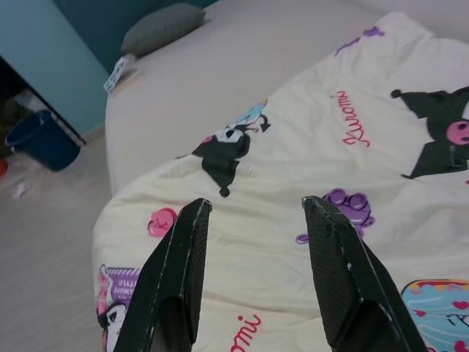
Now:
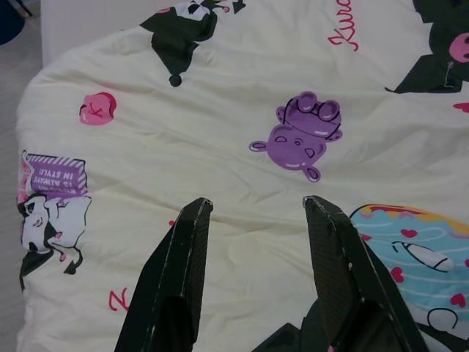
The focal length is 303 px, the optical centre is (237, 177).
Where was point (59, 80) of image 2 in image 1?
[129, 203]
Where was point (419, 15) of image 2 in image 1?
[413, 112]
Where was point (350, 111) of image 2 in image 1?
[377, 200]
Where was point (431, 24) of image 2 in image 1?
[425, 119]
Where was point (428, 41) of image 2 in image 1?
[427, 131]
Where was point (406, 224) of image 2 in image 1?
[455, 296]
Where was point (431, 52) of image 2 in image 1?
[432, 140]
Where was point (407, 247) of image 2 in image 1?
[462, 319]
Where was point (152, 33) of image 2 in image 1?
[201, 158]
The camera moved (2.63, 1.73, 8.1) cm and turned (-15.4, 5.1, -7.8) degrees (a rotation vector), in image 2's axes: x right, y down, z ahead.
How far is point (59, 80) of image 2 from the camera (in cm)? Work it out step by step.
Same point in image 1: (129, 203)
Lens distortion: small
Without the rotation = (129, 203) rotated by (15.4, -5.1, 7.8) degrees = (98, 103)
Disparity in x = 98 - 59 = 39 px
Pixels from centre = 98 - 237 = -139 px
Depth = (focal length * move right - pixels from centre * move ahead) / disparity = (303 * 2.63 - (-139) * 8.1) / 39 = (796.89 - (-1125.9)) / 39 = 1922.79 / 39 = 49.3 cm
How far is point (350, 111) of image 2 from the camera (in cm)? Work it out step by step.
Same point in image 1: (377, 200)
Lens distortion: small
Without the rotation = (377, 200) rotated by (15.4, -5.1, 7.8) degrees = (348, 135)
Disparity in y = 135 - 111 = 24 px
Pixels from centre = 135 - 177 = -42 px
Depth = (focal length * move down - pixels from centre * move ahead) / disparity = (303 * 1.73 - (-42) * 8.1) / 24 = (524.19 - (-340.2)) / 24 = 864.39 / 24 = 36.0 cm
